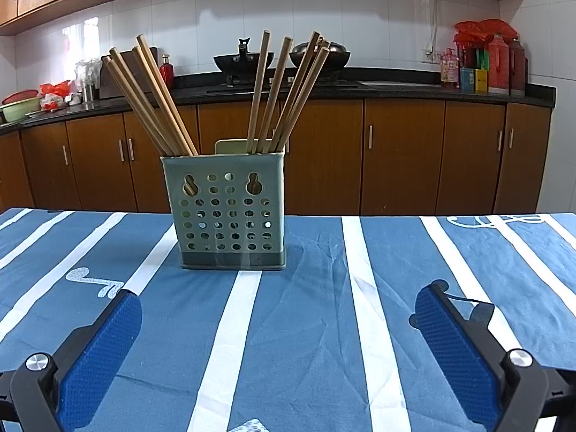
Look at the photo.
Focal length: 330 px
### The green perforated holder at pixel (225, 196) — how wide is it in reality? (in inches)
5

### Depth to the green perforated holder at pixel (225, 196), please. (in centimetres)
36

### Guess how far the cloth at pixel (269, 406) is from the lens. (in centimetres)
21

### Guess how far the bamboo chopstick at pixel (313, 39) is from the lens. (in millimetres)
271

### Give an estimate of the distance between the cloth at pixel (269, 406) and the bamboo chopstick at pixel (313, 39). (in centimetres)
31

